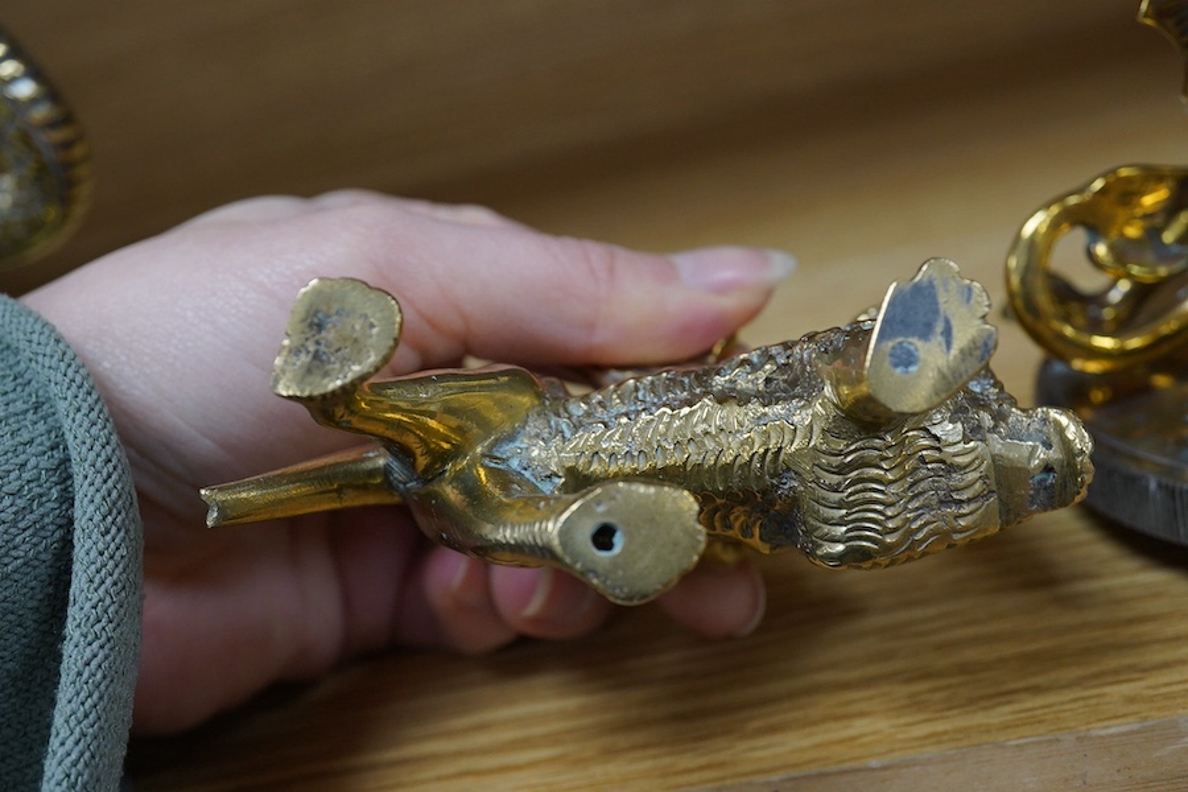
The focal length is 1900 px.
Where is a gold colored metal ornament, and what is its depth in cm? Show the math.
Pixel: (684, 444)
Endpoints: (209, 490), (1087, 444)
Size in pixels = √((1087 - 209)² + (490 - 444)²) = 879 px
Physical size ≈ 13.3 cm
Depth = focal length · physical size / size in pixels = 1900 · 13.3 / 879 = 28.7 cm
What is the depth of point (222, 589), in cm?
35.8
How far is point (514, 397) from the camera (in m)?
0.299
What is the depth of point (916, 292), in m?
0.265
